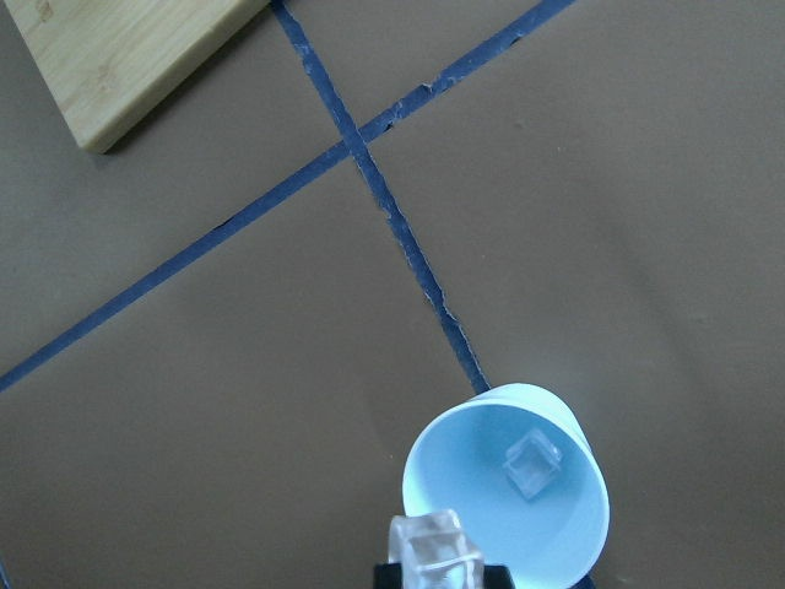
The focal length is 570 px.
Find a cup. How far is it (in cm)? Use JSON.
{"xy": [508, 490], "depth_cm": 27.7}
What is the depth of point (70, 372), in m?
0.391
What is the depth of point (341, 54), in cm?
31.3
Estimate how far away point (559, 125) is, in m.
0.278
